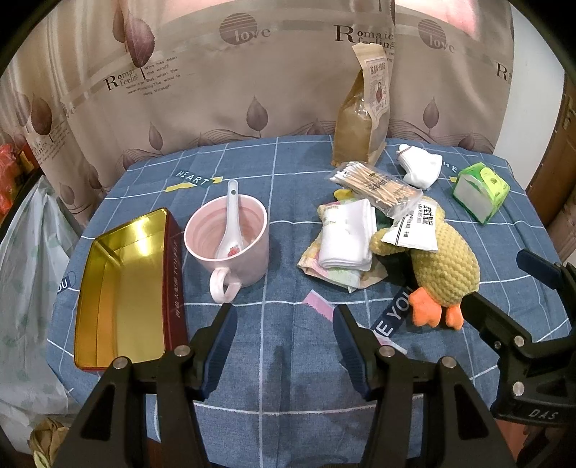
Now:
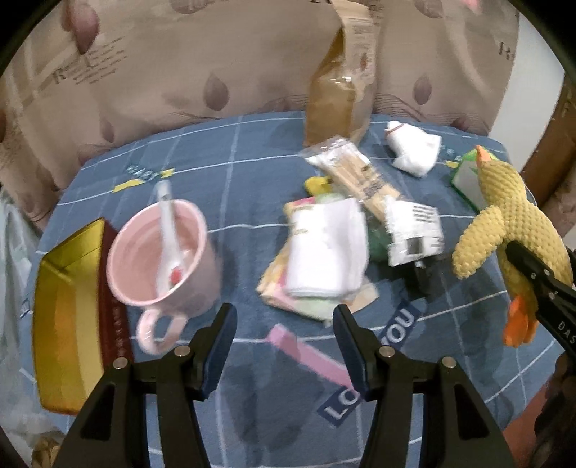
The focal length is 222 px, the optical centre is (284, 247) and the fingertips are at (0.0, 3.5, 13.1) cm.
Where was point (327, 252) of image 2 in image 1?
[348, 236]
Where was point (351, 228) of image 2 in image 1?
[365, 218]
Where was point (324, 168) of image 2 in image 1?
[348, 183]
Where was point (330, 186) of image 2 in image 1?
[353, 195]
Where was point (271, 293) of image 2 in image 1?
[309, 266]
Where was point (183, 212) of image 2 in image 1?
[245, 204]
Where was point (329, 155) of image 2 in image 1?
[352, 172]
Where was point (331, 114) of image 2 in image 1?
[353, 140]
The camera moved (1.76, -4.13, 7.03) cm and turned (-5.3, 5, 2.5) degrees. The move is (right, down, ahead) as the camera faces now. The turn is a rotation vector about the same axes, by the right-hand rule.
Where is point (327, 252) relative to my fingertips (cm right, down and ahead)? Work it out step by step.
Match in image 1: (348, 236)
Lens distortion: small
With the camera's turn undone = (348, 236) rotated by (5.3, -5, -2.5) degrees = (327, 213)
Shift in y = 213 - 252 = -39 px
Pixels from centre = 213 - 247 = -34 px
Depth = (focal length * move down - pixels from centre * move ahead) / shift = (222 * (-4.13) - (-34) * 7.03) / (-39) = (-916.86 - (-239.02)) / (-39) = -677.84 / (-39) = 17.4 cm
Right of the camera = (x - centre x) * depth / focal length = (327 - 284) * 17.4 / 222 = 3.4 cm
Down from the camera = (y - centre y) * depth / focal length = (252 - 247) * 17.4 / 222 = 0.4 cm
Offset = (right, down, depth) - fingertips = (3.4, 0.4, 17.4) - (0.0, 3.5, 13.1) = (3.4, -3.1, 4.3) cm
Would the fingertips close on that exact spot? no
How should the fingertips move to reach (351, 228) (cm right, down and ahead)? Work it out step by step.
Match in image 1: (365, 218)
Lens distortion: small
With the camera's turn undone = (365, 218) rotated by (5.3, -5, -2.5) degrees = (343, 195)
Shift in y = 195 - 228 = -33 px
Pixels from centre = 195 - 247 = -52 px
Depth = (focal length * move down - pixels from centre * move ahead) / shift = (222 * (-4.13) - (-52) * 7.03) / (-33) = (-916.86 - (-365.56)) / (-33) = -551.3 / (-33) = 16.7 cm
Right of the camera: about 5.3 cm
Down from the camera: about -1.5 cm
Offset = (right, down, depth) - fingertips = (5.3, -1.5, 16.7) - (0.0, 3.5, 13.1) = (5.3, -5.0, 3.6) cm
Would the fingertips close on that exact spot? no
